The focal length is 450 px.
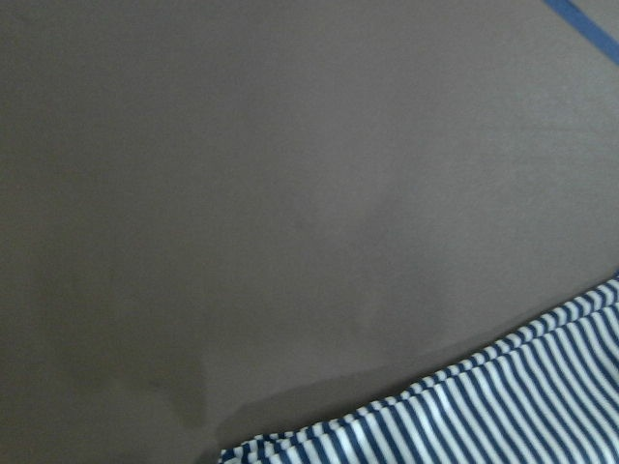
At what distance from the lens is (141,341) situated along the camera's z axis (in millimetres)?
173

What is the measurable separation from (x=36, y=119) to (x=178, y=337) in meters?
0.101

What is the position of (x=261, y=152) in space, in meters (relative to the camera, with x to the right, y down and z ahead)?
(-0.020, -0.034, 0.185)

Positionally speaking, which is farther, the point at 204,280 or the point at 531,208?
the point at 531,208

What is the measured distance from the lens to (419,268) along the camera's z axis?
191 millimetres

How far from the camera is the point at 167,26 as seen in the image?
0.184 m

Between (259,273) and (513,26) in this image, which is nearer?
(259,273)

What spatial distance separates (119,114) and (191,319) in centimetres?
8.6

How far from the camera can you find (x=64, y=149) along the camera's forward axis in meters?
0.174

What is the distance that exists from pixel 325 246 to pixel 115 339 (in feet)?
0.292

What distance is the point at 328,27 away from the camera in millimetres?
194

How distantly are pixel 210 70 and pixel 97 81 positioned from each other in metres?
0.045

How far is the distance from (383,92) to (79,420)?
178 millimetres

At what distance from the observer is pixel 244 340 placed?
0.178m

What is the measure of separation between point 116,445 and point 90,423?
13mm

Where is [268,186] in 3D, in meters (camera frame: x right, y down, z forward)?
(-0.017, -0.020, 0.185)

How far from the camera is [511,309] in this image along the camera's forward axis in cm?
19.5

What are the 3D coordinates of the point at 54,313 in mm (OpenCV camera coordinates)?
(-96, 30, 169)

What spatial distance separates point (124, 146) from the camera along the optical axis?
178 mm

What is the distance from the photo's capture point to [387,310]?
187mm
